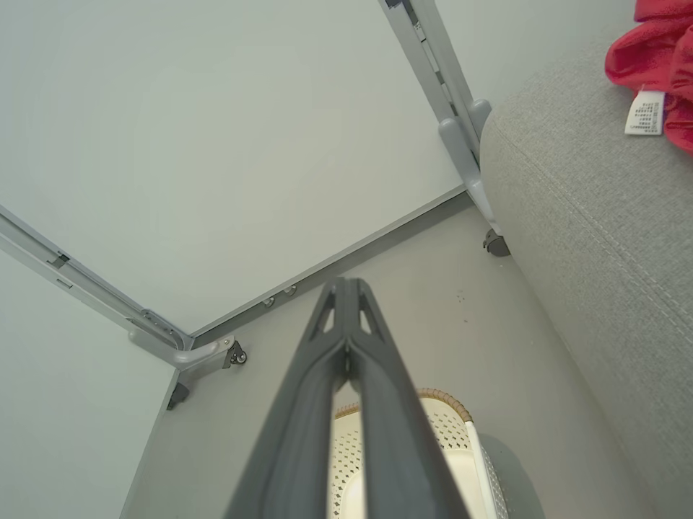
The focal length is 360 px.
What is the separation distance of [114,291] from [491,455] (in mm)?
1074

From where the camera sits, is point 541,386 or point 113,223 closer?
point 541,386

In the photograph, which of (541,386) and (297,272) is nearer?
(541,386)

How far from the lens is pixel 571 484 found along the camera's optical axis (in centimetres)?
43.6

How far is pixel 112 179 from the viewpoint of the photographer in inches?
32.68

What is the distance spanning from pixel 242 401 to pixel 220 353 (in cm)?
16.5

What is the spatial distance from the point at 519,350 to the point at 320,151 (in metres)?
0.58

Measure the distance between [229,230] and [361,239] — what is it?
352 mm

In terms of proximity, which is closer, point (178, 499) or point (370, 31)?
point (370, 31)

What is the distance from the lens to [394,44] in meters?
0.70

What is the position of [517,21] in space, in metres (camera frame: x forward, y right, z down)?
(0.676, 0.320, -0.444)

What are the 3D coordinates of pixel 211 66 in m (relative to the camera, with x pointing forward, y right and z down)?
(0.703, -0.265, -0.382)

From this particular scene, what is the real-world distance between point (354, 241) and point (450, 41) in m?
0.48

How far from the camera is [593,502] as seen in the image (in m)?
0.41

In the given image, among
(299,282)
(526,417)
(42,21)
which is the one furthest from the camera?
(299,282)

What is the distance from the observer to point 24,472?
0.62m

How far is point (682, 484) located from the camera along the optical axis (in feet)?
0.68

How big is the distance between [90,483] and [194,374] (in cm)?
43.0

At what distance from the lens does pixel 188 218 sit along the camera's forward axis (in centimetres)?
90.2

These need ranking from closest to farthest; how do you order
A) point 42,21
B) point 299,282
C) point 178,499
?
1. point 42,21
2. point 178,499
3. point 299,282

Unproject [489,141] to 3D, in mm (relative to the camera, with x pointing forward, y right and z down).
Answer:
(481, 190, -158)

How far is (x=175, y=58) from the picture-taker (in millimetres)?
691

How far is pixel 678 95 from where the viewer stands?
0.798 feet
